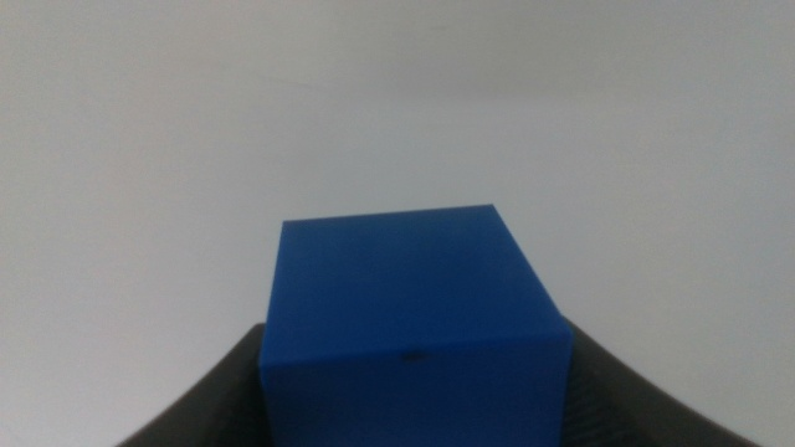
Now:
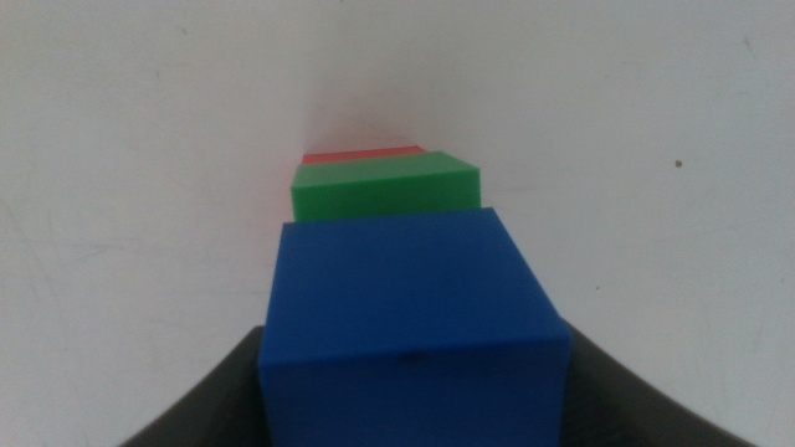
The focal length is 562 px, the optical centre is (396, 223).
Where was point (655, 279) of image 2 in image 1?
out of view
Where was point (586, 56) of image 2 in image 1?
out of view
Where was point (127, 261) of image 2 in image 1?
out of view
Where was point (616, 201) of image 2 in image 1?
out of view
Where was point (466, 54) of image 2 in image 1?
out of view
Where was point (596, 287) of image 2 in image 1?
out of view
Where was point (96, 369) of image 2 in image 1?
out of view
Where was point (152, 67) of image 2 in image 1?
out of view
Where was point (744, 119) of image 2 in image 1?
out of view
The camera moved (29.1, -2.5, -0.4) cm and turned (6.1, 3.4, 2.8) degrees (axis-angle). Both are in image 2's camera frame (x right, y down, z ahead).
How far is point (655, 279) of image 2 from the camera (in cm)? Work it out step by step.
Same point in image 1: out of view, so can't triangulate
Depth by eye ~ 27.3 cm
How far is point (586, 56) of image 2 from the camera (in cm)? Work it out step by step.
Same point in image 1: out of view, so can't triangulate
Depth by eye ~ 24.7 cm
